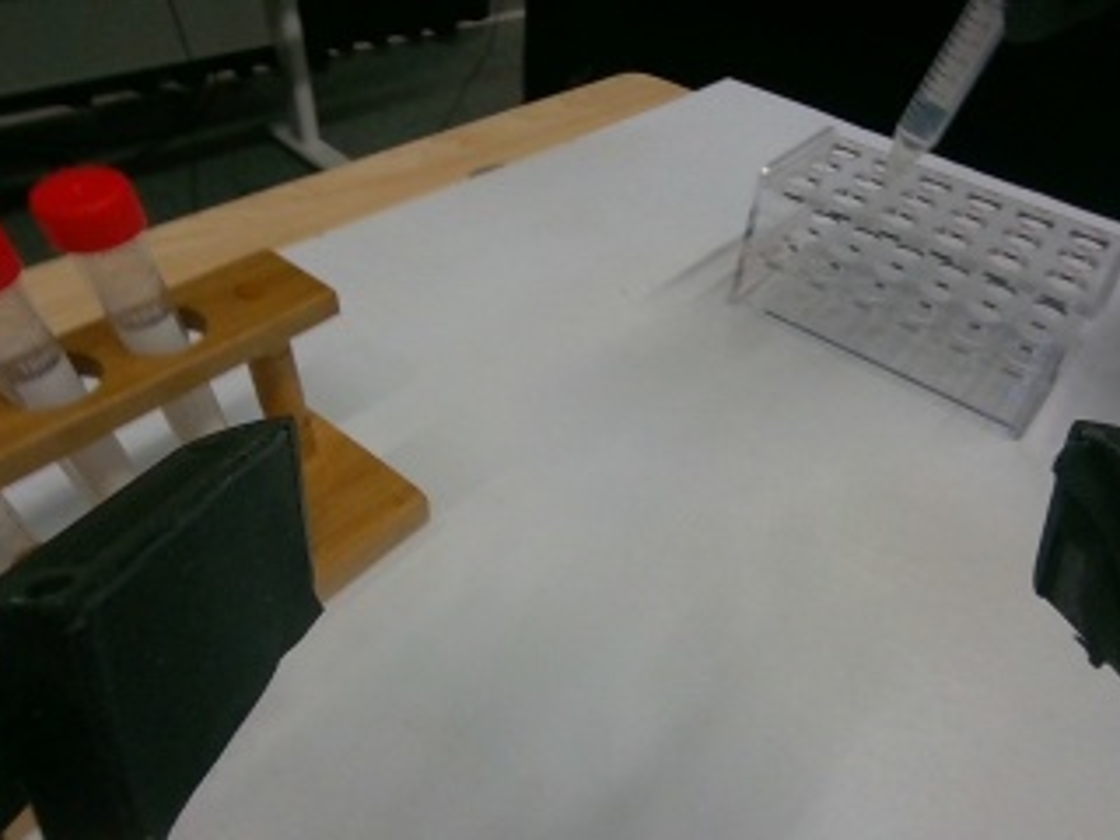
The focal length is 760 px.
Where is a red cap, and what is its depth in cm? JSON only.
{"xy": [85, 201], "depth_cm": 17.1}
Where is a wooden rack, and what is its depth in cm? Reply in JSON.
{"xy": [253, 302], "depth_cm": 22.4}
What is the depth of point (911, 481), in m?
0.316
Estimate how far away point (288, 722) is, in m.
0.220
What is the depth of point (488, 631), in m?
0.247
